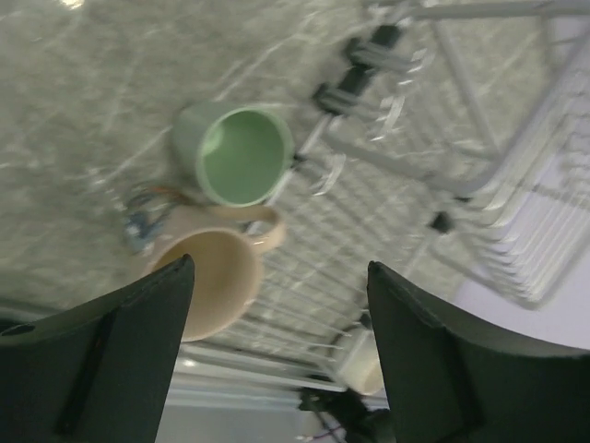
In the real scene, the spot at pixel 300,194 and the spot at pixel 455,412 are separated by 40.0 cm, point to point.
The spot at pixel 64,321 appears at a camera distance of 8.1 cm.
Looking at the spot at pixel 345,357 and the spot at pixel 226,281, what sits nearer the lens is the spot at pixel 226,281.
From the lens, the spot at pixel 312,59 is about 39.4 cm away.
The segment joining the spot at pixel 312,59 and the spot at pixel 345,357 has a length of 44.0 cm.
